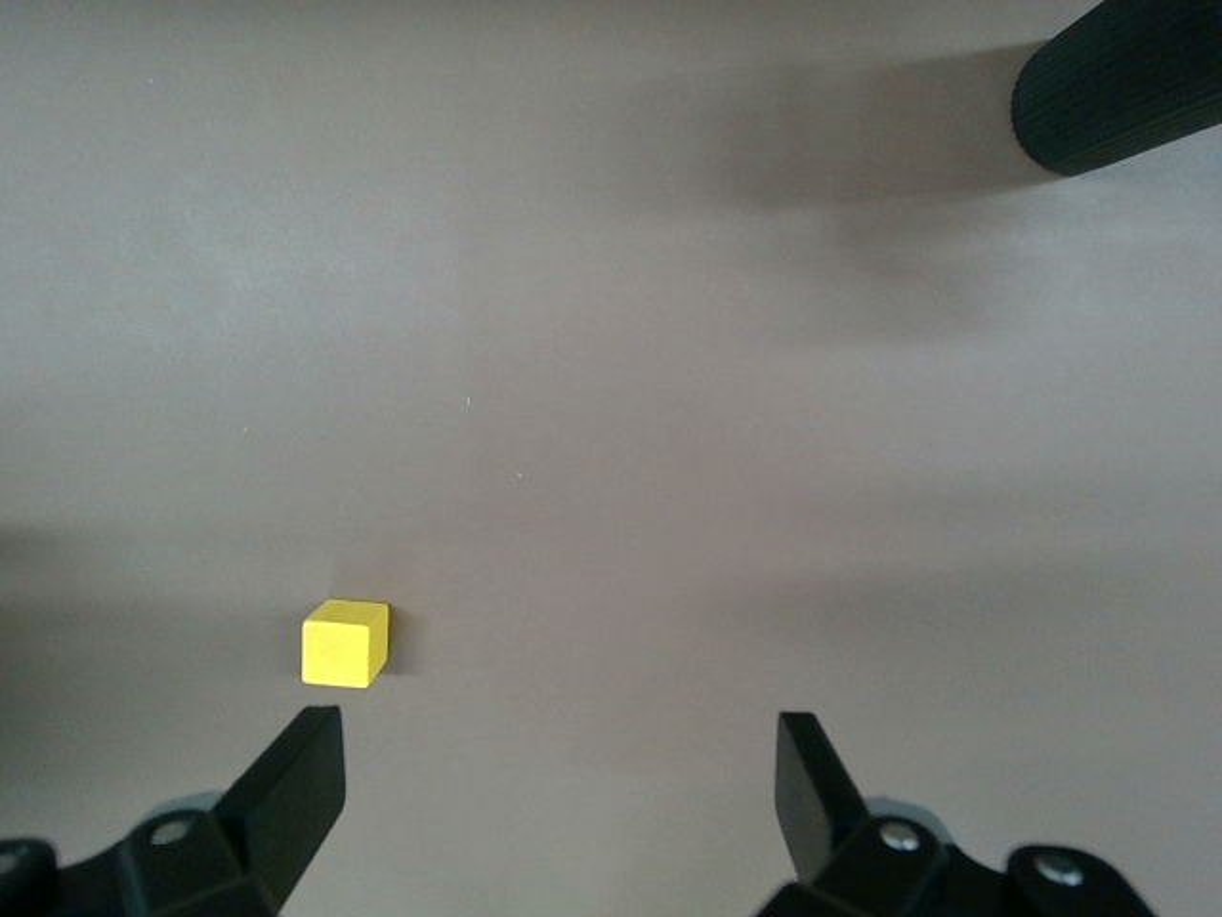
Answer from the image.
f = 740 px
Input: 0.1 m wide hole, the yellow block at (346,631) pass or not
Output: yep
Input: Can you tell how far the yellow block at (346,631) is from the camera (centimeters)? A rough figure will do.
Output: 53
